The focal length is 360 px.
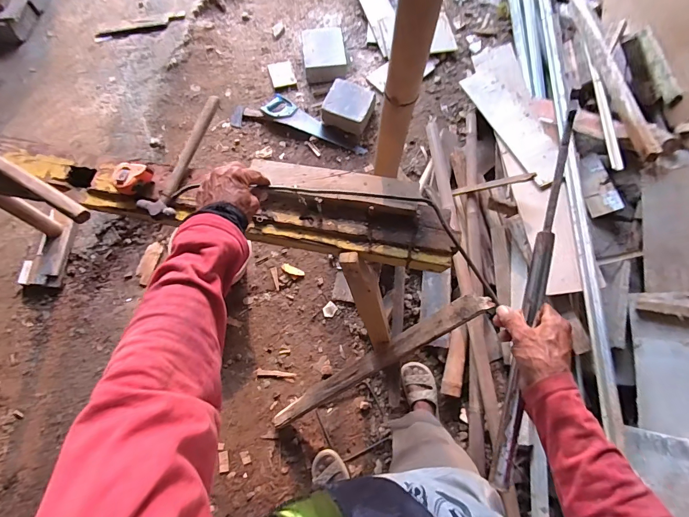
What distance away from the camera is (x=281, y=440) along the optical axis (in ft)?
4.335

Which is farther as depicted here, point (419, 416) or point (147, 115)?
point (147, 115)

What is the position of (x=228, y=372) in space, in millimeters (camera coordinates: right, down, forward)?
(-446, 438, 1383)

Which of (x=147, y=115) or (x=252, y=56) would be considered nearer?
(x=147, y=115)

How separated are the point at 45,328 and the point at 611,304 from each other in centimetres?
219.5

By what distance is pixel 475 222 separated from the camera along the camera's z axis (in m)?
1.455

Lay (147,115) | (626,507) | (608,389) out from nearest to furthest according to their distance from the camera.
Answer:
1. (626,507)
2. (608,389)
3. (147,115)

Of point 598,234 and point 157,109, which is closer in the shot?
point 598,234

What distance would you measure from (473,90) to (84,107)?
1950 mm

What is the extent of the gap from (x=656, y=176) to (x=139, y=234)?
6.722ft

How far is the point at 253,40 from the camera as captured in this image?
2.069m

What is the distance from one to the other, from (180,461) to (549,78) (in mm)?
1991

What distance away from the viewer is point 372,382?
1.367 m

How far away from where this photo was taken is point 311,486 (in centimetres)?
127.3

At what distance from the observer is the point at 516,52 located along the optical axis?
1.810 meters

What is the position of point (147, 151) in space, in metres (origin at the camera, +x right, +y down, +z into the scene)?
(-0.909, -0.493, 1.655)

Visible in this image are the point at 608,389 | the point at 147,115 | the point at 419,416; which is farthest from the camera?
the point at 147,115

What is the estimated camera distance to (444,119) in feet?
5.950

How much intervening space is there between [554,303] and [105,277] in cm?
175.0

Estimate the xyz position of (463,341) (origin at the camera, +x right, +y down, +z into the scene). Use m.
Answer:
(0.441, 0.306, 1.327)

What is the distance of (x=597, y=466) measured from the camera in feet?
1.201

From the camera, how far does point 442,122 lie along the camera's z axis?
1784mm

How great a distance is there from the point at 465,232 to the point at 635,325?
646mm
